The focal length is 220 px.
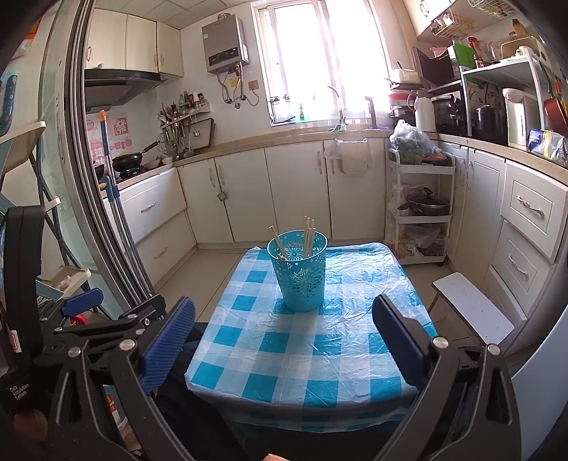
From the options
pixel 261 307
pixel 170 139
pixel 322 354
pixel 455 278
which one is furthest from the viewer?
pixel 170 139

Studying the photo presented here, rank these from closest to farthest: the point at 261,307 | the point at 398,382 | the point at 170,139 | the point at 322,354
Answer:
the point at 398,382 → the point at 322,354 → the point at 261,307 → the point at 170,139

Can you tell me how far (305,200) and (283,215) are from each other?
0.618 ft

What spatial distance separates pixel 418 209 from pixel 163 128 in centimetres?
219.1

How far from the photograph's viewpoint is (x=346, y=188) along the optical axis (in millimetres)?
1282

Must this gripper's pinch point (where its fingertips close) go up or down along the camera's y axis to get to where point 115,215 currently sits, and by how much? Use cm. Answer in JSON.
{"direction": "up", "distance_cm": 10.9}

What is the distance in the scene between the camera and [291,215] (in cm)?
146.2

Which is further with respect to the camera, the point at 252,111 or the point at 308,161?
the point at 252,111

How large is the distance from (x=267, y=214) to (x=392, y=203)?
82.1cm

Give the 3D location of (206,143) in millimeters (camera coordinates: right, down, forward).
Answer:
(-683, -836, 1726)

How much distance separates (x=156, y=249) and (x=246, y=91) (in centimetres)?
147.4

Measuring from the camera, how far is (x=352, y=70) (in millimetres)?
1352

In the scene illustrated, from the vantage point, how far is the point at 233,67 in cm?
140.5

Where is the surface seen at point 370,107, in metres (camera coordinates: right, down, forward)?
(0.655, -0.990, 1.350)

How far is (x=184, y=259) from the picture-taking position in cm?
162.7

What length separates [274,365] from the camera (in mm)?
369

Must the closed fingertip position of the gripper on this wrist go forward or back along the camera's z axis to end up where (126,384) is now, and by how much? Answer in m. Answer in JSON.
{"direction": "back", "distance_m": 0.085}

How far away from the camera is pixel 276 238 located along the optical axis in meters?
0.503

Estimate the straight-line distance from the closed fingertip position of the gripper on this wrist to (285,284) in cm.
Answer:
33.9

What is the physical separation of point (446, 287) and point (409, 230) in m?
0.549

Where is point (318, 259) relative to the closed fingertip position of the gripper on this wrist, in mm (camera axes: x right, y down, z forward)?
(69, 7, 301)

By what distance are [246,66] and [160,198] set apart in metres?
1.327

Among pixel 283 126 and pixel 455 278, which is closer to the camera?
pixel 455 278

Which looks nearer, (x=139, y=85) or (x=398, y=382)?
(x=398, y=382)

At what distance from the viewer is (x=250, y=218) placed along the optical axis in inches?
60.80

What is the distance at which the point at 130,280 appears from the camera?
1.583 feet

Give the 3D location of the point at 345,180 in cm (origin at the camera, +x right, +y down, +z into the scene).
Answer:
(37.3, -34.9, 126.1)
